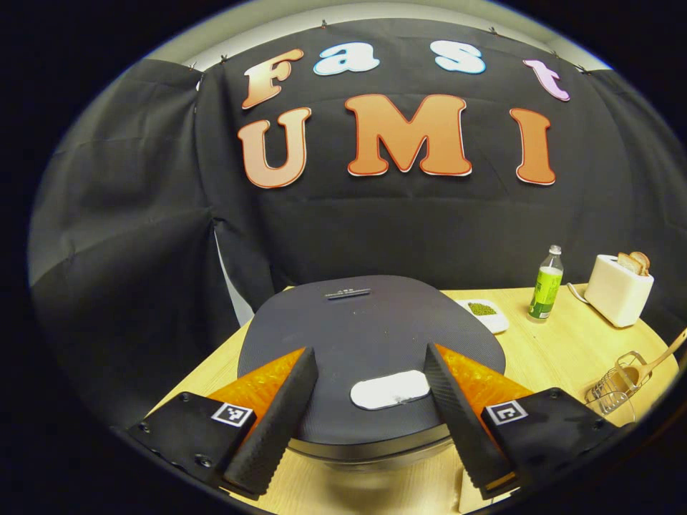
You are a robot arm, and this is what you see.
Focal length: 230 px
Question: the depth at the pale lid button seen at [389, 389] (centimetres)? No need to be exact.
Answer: 12 centimetres

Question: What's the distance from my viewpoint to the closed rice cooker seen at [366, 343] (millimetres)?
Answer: 177 millimetres

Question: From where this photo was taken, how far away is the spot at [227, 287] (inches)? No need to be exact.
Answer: 38 inches

